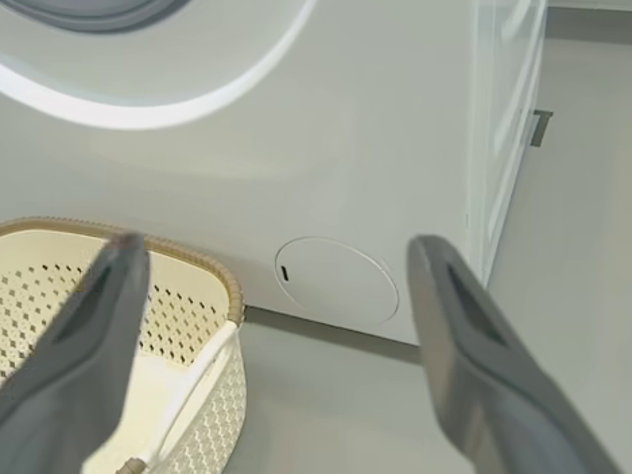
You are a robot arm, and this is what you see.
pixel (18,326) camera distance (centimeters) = 58.5
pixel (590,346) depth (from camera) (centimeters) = 59.6
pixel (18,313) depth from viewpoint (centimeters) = 58.4
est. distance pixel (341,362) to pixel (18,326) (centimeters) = 29.7
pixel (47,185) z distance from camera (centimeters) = 60.1
